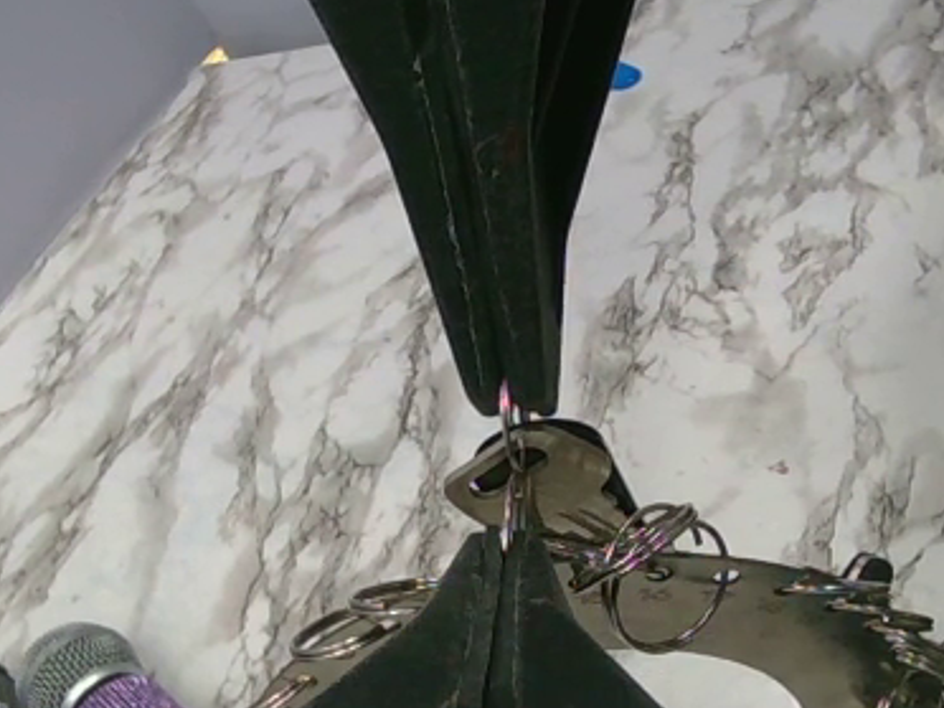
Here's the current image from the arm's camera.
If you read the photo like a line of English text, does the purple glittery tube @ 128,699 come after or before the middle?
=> before
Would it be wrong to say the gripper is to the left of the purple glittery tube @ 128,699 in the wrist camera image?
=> yes
